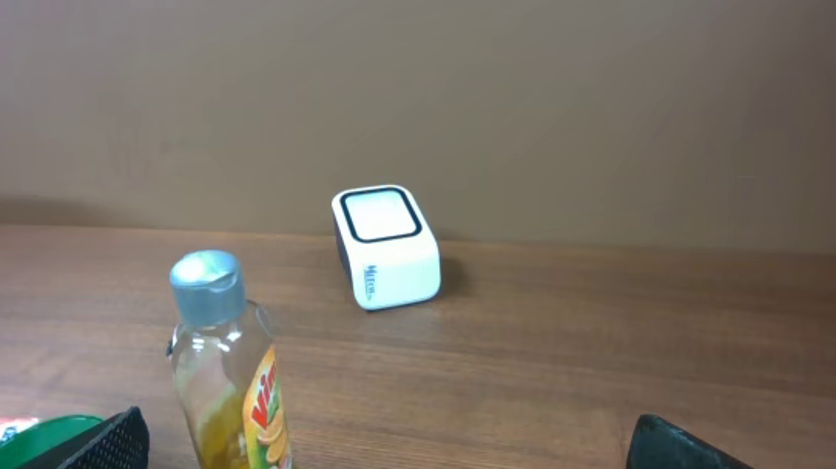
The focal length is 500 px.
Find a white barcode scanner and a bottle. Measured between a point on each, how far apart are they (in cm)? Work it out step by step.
White barcode scanner: at (384, 238), depth ≈ 49.5 cm
Bottle: at (224, 357), depth ≈ 22.6 cm
Gap across the image ≈ 9.4 cm
Depth gap = 49.5 − 22.6 = 26.9 cm
Total distance = √(gap across the image² + depth gap²) = √(9.4² + 26.9²) = 28.5 cm
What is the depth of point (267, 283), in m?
0.56
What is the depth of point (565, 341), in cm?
43.3
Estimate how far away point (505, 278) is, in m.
0.54
